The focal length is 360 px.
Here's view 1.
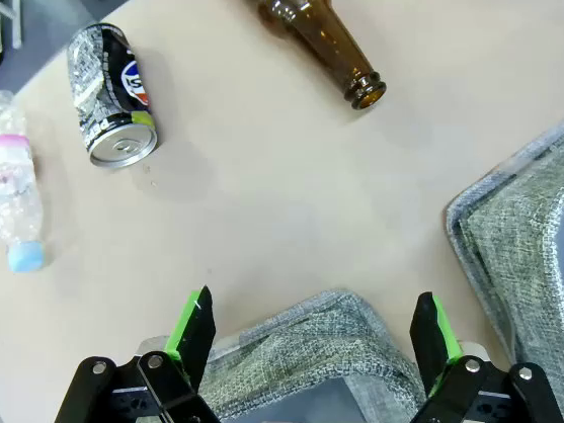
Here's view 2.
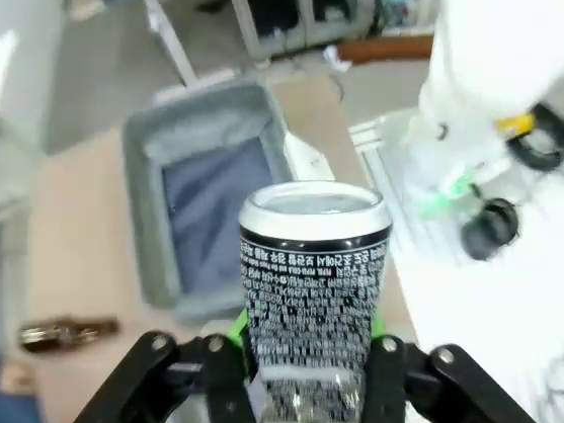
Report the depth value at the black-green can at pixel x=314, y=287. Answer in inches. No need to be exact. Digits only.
4
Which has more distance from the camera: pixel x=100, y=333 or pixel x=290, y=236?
pixel x=100, y=333
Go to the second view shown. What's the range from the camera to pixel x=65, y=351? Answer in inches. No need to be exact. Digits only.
17
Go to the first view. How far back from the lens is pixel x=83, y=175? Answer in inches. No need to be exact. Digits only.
11
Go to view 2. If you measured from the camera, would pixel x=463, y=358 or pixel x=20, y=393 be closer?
pixel x=463, y=358
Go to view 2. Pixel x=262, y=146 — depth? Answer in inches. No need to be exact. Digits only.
20
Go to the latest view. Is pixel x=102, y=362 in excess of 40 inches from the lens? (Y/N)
N
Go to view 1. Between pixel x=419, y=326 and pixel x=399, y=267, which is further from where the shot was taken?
pixel x=399, y=267
